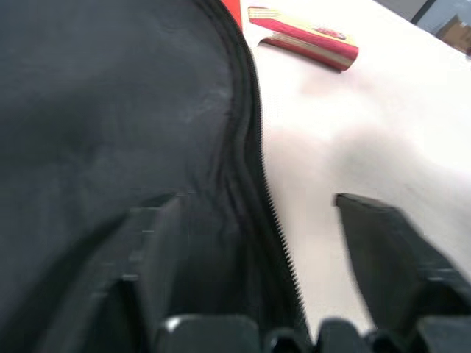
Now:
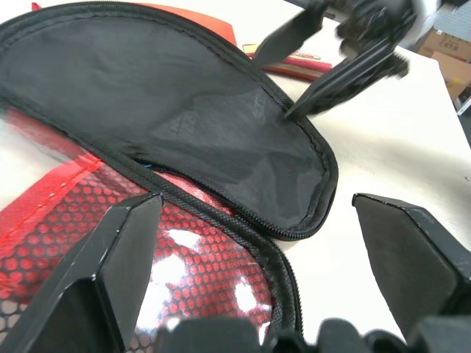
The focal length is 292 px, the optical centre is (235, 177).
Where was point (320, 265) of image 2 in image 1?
hidden
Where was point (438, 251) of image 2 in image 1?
on the gripper
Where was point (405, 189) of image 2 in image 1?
hidden
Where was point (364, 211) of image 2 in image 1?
on the gripper
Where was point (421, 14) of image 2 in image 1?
out of view
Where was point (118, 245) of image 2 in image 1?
on the gripper
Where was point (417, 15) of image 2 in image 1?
out of view
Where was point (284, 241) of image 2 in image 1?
hidden
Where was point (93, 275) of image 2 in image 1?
on the gripper
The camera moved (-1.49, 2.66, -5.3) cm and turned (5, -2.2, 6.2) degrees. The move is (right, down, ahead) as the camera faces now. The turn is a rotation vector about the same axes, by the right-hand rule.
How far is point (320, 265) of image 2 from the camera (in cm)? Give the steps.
Same point in image 1: hidden, so can't triangulate
Estimated depth ~ 18.0 cm
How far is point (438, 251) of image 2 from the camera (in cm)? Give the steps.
Same point in image 1: it moves with the camera, so can't triangulate
Estimated depth ~ 6.4 cm
